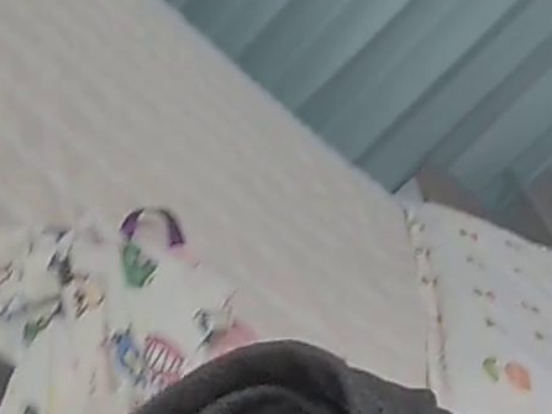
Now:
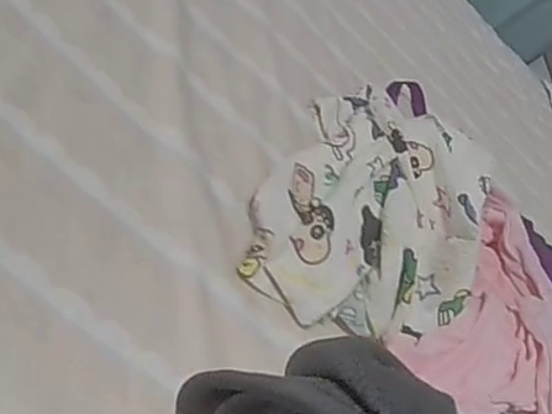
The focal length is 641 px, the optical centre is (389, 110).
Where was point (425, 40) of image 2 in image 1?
[218, 166]
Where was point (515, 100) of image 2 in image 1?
[352, 223]
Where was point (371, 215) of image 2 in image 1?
out of view
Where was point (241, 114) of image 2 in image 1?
out of view
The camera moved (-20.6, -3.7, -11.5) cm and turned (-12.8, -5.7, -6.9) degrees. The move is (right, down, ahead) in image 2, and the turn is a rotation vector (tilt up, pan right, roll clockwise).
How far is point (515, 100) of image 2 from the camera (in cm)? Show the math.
Match in image 1: (352, 223)
Lens distortion: small
With the camera's turn undone = (352, 223) rotated by (12.8, 5.7, 6.9) degrees = (411, 77)
Disparity in x = 411 - 515 = -104 px
Pixels from centre = 411 - 389 = 22 px
Depth = (focal length × move right - pixels from centre × move ahead) / disparity = (641 × (-20.6) - 22 × (-11.5)) / (-104) = (-13204.6 - (-253)) / (-104) = -12951.6 / (-104) = 124.5 cm
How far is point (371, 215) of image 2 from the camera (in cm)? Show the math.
Match in image 1: out of view, so can't triangulate
Depth ≈ 51.7 cm
